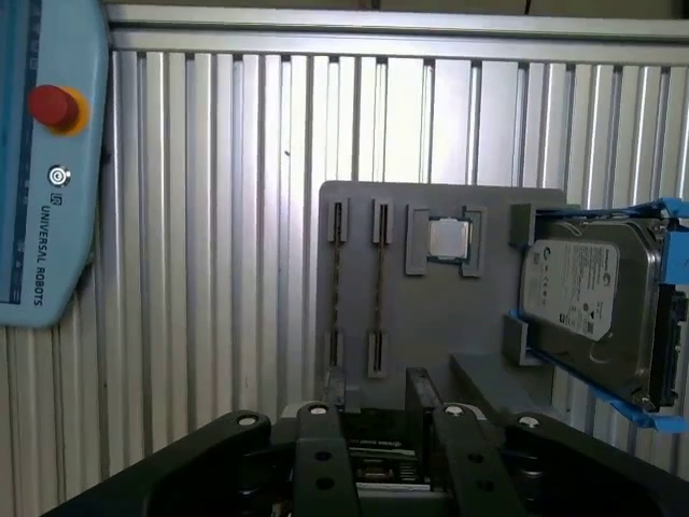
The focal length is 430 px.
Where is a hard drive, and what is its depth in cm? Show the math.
Position in the image: (599, 307)
Endpoints: (597, 386), (609, 214)
Apparent size = sqrt((609 - 597)^2 + (386 - 214)^2) = 172 px
Real size ≈ 10.2 cm
Distance from the camera = focal length * real size / apparent size = 430 * 10.2 / 172 = 25.5 cm
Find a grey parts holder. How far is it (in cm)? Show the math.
Position in the image: (432, 311)
Endpoints: (436, 385), (442, 185)
Apparent size = sqrt((442 - 436)^2 + (385 - 185)^2) = 200 px
Real size ≈ 17.0 cm
Distance from the camera = focal length * real size / apparent size = 430 * 17.0 / 200 = 36.5 cm
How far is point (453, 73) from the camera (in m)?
0.350
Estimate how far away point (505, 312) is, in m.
0.360
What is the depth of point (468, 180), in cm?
35.7
